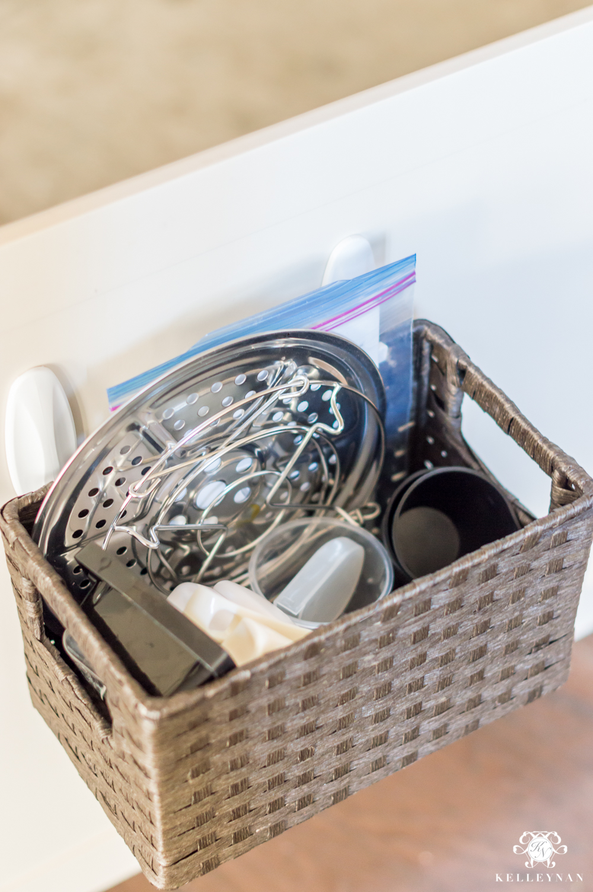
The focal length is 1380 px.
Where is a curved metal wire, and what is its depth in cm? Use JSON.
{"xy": [217, 454], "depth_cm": 73.6}
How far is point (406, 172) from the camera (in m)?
0.77
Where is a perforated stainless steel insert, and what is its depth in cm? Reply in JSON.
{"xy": [220, 459], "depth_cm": 76.4}
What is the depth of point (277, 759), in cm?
70.1
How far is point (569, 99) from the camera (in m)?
0.80
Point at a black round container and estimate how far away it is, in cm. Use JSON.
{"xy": [443, 519], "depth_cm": 85.0}
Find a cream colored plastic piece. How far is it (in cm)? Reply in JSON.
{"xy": [235, 620], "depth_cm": 72.3}
